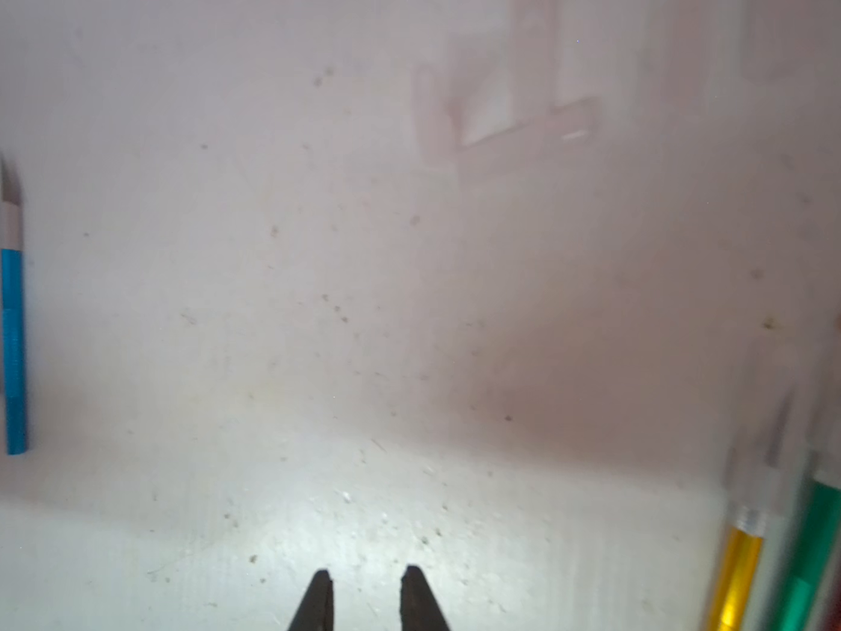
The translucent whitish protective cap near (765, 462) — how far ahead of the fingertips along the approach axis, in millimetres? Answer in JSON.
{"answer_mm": 38}

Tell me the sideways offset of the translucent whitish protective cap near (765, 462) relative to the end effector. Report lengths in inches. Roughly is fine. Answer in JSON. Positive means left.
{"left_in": -5}

